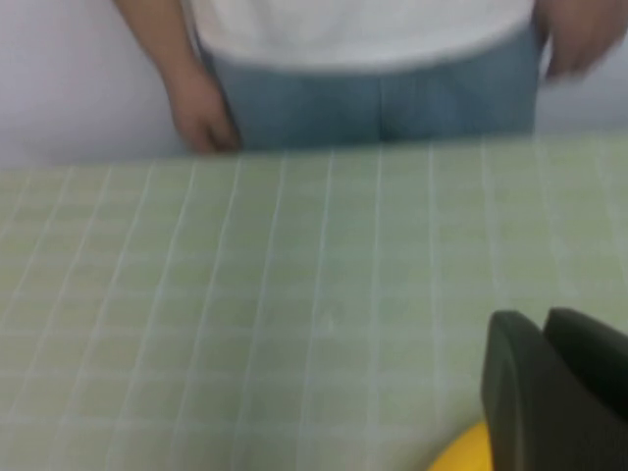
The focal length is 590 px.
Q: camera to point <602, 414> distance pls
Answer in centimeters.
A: roughly 7.8 centimeters
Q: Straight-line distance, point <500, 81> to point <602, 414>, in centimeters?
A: roughly 61.1 centimeters
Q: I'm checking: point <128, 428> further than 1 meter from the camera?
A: no
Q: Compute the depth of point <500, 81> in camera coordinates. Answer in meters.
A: roughly 0.633 meters
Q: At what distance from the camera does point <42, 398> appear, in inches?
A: roughly 20.5 inches
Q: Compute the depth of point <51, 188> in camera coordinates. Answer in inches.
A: roughly 28.4 inches
